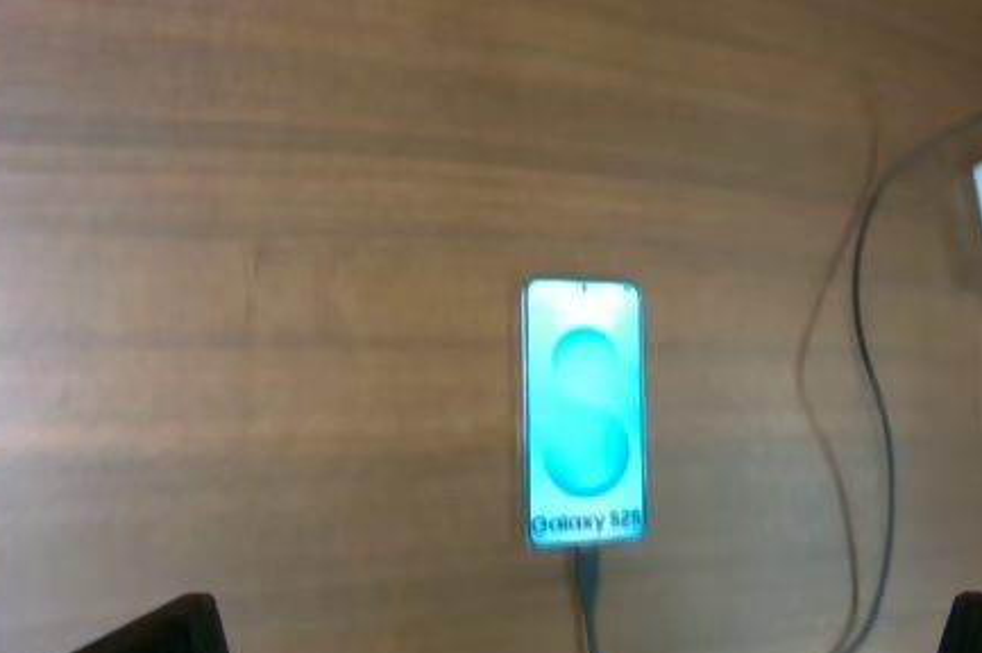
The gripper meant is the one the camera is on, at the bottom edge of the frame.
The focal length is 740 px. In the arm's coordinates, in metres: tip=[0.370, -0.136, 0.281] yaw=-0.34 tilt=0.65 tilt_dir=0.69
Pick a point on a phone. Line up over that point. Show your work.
Phone: at (583, 395)
Spot straight below the gripper: (373, 483)
Error right in the image ≈ 0.110 m
Error up in the image ≈ 0.048 m
Image right, in the arm's axes = (cos(yaw), sin(yaw)) = (cos(-0.34), sin(-0.34)) = (0.943, -0.333)
Image up, in the arm's axes = (-sin(yaw), cos(yaw)) = (0.333, 0.943)
Move = error right × image right + error up × image up = 0.110 × (0.943, -0.333) + 0.048 × (0.333, 0.943) = (0.120, 0.009) m
Goal = tip + move = (0.370, -0.136) + (0.120, 0.009) = (0.490, -0.127) m
Distance to move = √(0.120² + 0.009²) = 0.120 m
Lined up to begin with (within 0.02 m)? 0.120 ≥ 0.02, so no
